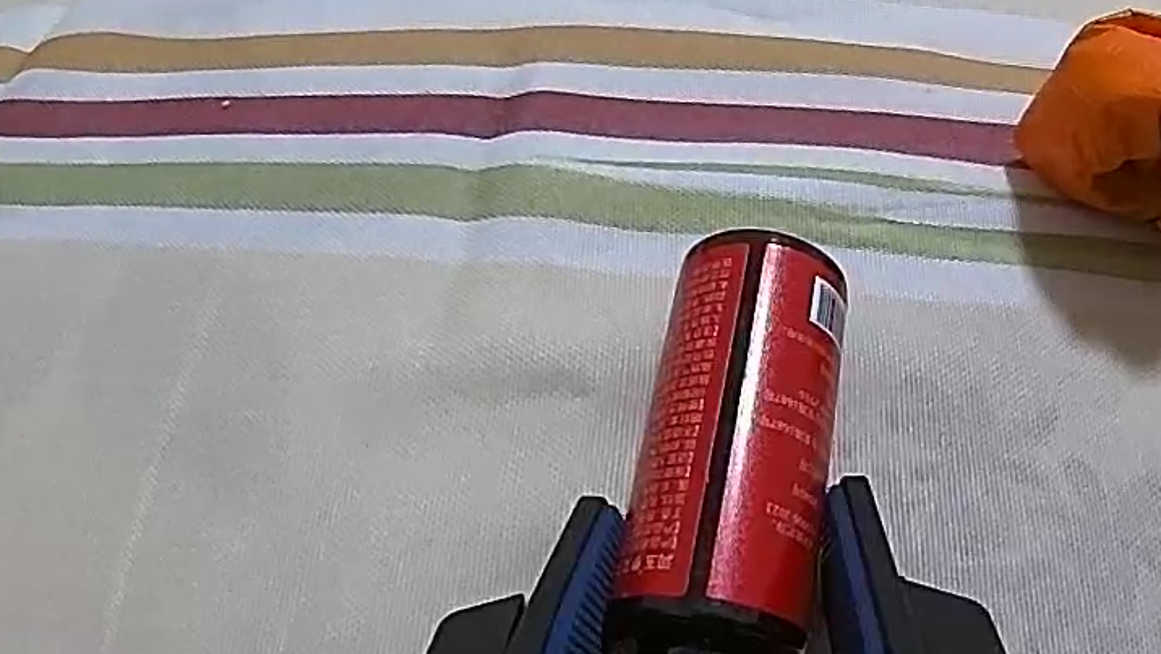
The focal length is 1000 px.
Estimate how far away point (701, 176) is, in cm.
17.0
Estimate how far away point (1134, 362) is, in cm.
14.8
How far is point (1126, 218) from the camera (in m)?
0.167
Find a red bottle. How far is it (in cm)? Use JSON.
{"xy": [740, 406], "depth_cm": 11.4}
